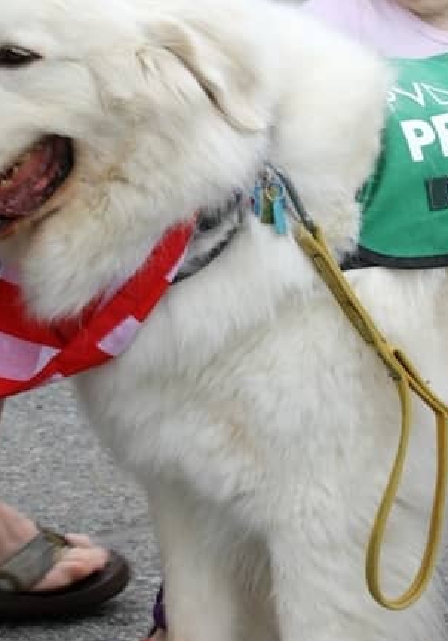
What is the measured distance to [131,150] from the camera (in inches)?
98.4

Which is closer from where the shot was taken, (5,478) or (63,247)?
(63,247)

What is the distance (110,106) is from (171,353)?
36cm

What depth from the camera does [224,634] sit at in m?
2.90

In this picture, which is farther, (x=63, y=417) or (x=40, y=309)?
(x=63, y=417)

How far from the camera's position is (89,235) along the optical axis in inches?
100

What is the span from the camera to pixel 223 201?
257cm

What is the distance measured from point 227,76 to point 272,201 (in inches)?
7.8

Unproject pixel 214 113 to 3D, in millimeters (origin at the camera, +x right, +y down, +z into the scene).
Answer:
(-12, -264, 2502)

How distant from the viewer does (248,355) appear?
8.63 ft

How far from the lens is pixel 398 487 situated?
8.95 feet

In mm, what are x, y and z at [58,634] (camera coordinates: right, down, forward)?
(-288, 547, 3447)

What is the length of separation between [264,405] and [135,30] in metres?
0.53

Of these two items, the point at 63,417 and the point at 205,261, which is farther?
the point at 63,417

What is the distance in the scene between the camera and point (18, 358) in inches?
108

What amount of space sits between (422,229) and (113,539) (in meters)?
1.32

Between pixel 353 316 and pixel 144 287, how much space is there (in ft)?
0.93

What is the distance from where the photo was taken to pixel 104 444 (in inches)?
111

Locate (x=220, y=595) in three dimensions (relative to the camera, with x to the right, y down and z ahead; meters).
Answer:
(-0.01, 0.40, 2.89)

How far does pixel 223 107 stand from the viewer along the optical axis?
2.49m

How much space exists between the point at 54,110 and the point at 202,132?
0.63 feet
